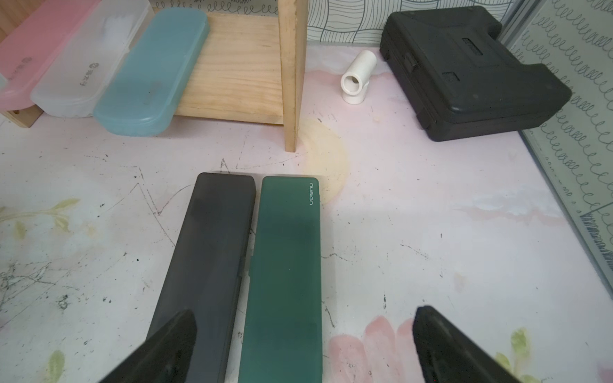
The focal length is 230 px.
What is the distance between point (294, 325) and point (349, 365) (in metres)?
0.064

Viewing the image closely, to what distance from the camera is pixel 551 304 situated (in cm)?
25.4

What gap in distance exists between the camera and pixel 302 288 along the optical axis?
223mm

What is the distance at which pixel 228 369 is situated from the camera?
210 mm

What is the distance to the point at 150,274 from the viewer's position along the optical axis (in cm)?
24.7

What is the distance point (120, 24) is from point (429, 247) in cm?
48.1

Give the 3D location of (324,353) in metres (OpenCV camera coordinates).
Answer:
(0.016, 0.142, 0.222)

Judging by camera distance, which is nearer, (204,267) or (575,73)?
(204,267)

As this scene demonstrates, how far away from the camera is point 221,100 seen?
281 mm

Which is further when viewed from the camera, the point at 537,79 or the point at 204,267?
the point at 537,79

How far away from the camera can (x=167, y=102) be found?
0.252 m

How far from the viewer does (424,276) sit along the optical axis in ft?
0.855

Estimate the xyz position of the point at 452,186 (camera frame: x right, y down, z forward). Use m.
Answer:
(0.197, -0.007, 0.318)

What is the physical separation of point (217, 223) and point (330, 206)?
0.134 meters

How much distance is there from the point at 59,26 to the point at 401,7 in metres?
0.543

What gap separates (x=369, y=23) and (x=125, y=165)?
1.601ft

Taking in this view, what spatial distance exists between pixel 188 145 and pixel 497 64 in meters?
0.458

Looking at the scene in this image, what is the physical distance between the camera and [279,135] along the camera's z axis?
13.60 inches

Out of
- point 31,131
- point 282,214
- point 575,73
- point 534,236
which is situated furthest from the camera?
point 575,73

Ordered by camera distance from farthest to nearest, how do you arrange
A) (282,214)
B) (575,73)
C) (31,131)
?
(575,73), (31,131), (282,214)

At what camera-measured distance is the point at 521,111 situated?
1.059ft

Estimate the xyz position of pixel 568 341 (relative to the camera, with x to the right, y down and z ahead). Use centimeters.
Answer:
(25.9, 13.8, 23.8)

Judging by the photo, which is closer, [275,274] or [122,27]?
[275,274]
